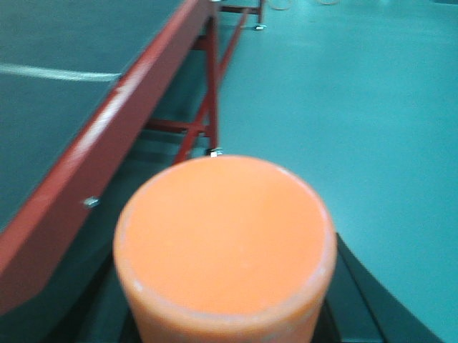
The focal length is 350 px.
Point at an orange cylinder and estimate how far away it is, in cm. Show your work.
Location: (225, 244)
Endpoints: (113, 249), (335, 249)
Size in the image = 335 - 113 = 222 px
Actual size ≈ 5.1 cm
Depth = focal length * actual size / size in the image = 350 * 5.1 / 222 = 8.0 cm
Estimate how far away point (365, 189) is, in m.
1.545
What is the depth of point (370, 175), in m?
1.601
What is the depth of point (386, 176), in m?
1.599
